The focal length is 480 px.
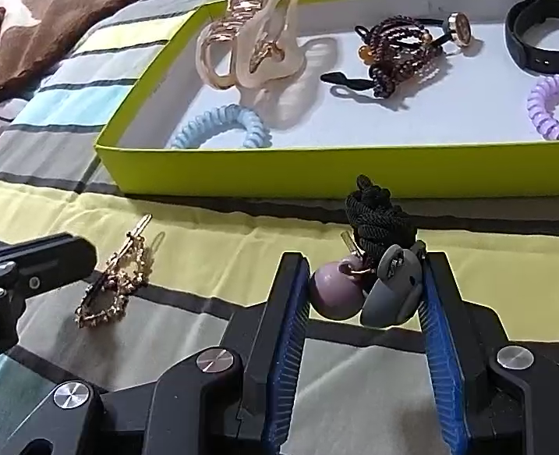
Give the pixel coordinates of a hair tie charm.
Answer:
(334, 289)

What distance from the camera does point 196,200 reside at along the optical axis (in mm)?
230

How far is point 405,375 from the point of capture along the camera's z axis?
150 millimetres

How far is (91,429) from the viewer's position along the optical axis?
71 mm

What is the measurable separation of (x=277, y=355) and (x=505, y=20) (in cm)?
25.5

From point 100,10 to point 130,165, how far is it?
1.618ft

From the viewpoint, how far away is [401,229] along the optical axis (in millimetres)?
114

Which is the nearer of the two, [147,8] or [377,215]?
[377,215]

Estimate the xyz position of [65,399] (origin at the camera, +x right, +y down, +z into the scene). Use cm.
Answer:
(-3.8, 3.1, 7.5)

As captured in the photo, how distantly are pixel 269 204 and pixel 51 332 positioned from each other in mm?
121

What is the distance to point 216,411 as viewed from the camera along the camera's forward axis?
0.079 m

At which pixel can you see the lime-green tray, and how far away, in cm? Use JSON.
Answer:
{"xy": [402, 165], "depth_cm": 17.4}

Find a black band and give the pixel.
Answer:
(554, 34)

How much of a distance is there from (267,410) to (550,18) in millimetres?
276

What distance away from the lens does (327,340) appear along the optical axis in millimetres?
167

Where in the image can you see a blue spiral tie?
(221, 128)

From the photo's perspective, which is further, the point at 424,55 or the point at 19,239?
the point at 19,239

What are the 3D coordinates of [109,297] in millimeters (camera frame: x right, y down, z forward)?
(-78, 34, 209)

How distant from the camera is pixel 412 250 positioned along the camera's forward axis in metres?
0.112

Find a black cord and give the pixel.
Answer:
(376, 210)

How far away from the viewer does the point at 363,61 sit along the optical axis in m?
0.256

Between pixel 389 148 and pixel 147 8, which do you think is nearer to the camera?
pixel 389 148
